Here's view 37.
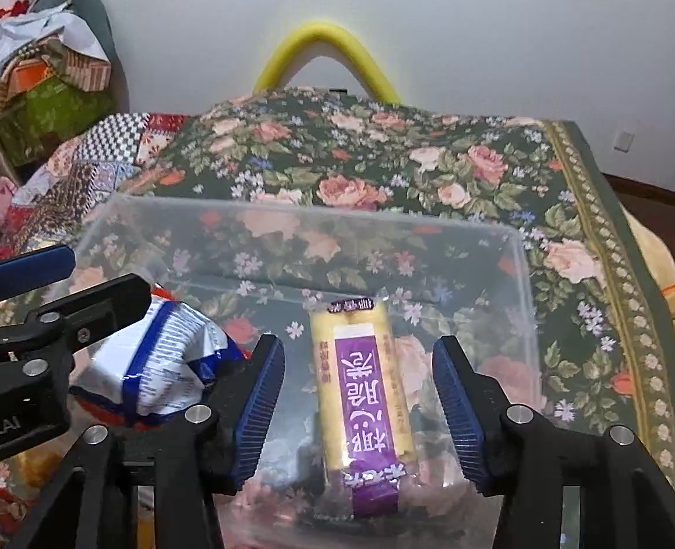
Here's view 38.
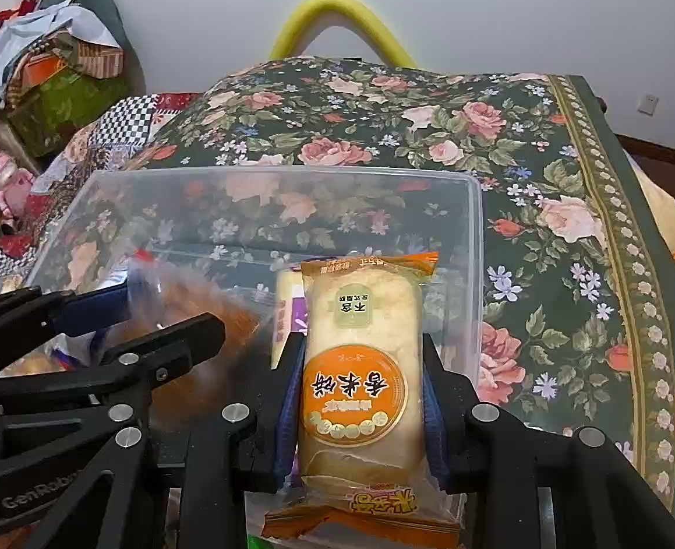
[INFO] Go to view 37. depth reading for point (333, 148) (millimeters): 422
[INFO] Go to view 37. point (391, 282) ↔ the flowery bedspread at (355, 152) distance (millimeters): 257
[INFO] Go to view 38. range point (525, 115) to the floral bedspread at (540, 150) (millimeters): 61
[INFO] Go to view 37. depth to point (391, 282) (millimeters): 223
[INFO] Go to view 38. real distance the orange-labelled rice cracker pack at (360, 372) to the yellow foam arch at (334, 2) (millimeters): 1251
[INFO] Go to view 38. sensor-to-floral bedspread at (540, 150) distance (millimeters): 291
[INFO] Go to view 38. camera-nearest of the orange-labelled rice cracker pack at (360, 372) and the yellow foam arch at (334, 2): orange-labelled rice cracker pack
